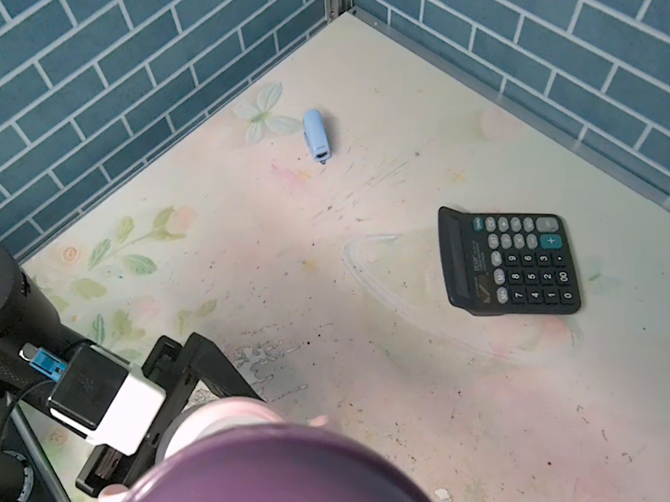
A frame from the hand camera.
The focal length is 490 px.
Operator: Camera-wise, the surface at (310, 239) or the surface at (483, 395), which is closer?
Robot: the surface at (483, 395)
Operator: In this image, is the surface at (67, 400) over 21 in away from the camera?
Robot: no
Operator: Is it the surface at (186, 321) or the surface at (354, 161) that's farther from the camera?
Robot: the surface at (354, 161)
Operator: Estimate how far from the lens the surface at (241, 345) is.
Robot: about 21.9 in
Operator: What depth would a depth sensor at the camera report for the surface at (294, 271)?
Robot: about 23.9 in
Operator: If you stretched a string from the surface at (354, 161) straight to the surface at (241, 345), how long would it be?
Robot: about 11.1 in
